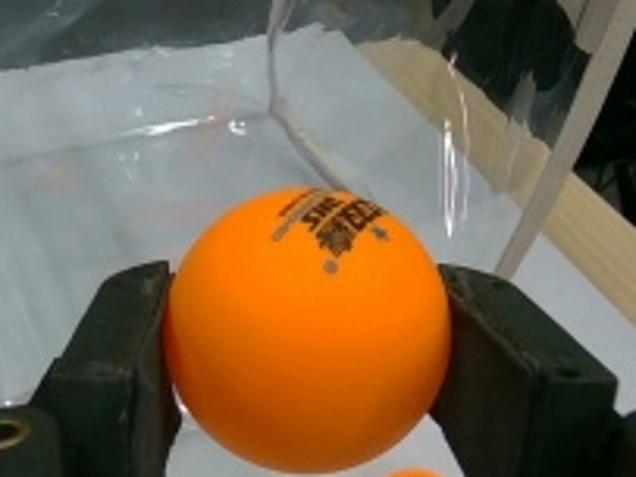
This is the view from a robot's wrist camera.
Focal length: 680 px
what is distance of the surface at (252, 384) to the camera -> Somewhere near 7.0 centimeters.
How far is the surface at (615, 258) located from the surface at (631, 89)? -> About 134.4 centimeters apart.
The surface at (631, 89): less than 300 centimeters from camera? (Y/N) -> Y
